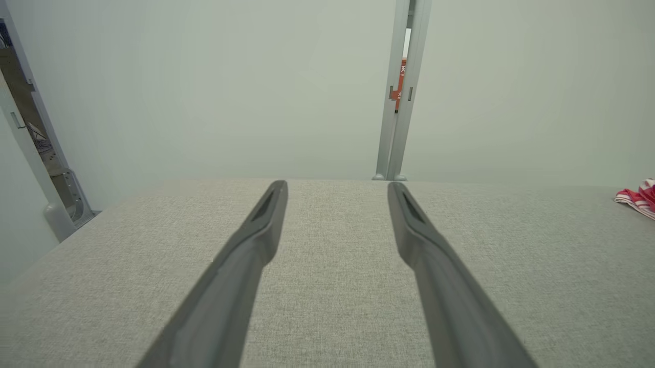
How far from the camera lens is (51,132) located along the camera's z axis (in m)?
0.706

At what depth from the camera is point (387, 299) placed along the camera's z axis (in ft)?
0.761

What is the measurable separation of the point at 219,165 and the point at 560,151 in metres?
1.048

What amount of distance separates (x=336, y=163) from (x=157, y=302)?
0.587m

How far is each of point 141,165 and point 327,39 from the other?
674 mm

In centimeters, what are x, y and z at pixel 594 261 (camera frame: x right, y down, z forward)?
(31.6, 10.2, 27.8)

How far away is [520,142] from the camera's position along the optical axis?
72.7cm

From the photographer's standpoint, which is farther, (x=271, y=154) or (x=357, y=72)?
(x=271, y=154)

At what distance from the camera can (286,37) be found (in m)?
0.605

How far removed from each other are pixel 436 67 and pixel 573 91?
1.328 ft

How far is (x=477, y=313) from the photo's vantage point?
0.057m

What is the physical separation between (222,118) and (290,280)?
580 mm

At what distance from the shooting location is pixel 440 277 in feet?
0.221

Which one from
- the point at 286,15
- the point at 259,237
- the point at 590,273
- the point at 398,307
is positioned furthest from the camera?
the point at 286,15

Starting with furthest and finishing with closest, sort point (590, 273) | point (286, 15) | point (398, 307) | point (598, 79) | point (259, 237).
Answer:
1. point (598, 79)
2. point (286, 15)
3. point (590, 273)
4. point (398, 307)
5. point (259, 237)

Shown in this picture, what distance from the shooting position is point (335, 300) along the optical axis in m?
0.231

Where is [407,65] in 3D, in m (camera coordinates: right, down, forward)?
(0.206, -0.283, 0.636)

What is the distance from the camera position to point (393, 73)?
64.4 cm

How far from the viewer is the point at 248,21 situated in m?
0.589

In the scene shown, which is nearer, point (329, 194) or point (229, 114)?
point (329, 194)

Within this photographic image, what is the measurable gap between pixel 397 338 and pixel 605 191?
576 millimetres

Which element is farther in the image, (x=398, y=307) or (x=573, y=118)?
(x=573, y=118)

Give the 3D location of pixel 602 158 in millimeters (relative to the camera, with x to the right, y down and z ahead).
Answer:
(879, -54, 753)
